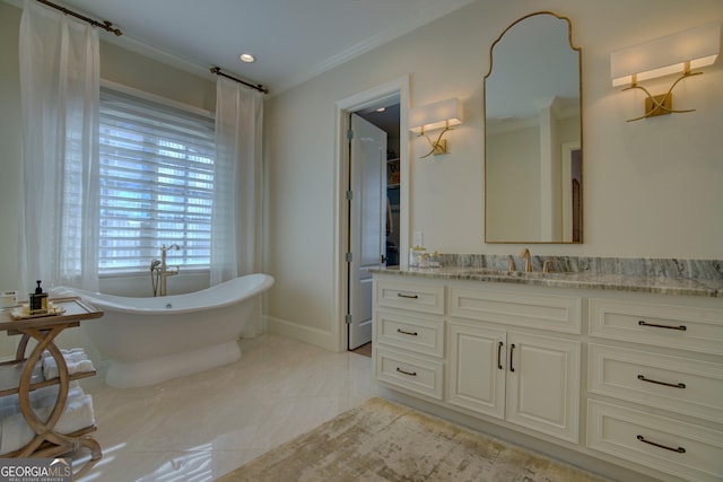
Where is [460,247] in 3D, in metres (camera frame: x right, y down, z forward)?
(0.73, 0.05, 2.42)

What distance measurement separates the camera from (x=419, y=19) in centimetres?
262

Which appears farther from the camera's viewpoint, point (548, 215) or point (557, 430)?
point (548, 215)

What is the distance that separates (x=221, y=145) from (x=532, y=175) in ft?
9.79

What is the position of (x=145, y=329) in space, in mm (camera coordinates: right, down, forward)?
(-1577, 643, 2383)

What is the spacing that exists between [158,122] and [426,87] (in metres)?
2.60

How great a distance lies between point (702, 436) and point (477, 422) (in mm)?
940

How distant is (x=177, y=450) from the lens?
1.70 meters

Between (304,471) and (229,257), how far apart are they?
2.46 meters

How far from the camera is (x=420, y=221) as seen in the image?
8.63 feet

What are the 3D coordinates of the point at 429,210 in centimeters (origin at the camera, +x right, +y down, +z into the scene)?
(54, -24, 258)

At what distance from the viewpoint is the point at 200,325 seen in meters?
2.67

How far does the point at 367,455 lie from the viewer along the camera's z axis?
166 centimetres

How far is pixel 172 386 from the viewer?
246cm

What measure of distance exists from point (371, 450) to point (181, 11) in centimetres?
340

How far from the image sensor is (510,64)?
2205 millimetres

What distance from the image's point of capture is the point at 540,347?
161cm

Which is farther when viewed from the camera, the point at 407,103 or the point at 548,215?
the point at 407,103

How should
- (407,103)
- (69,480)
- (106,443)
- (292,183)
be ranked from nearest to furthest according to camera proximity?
(69,480) → (106,443) → (407,103) → (292,183)

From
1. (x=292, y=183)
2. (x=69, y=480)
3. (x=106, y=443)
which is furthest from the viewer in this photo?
(x=292, y=183)

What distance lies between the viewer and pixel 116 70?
296cm

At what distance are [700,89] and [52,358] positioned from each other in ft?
11.7

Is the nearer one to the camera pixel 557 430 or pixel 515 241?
pixel 557 430
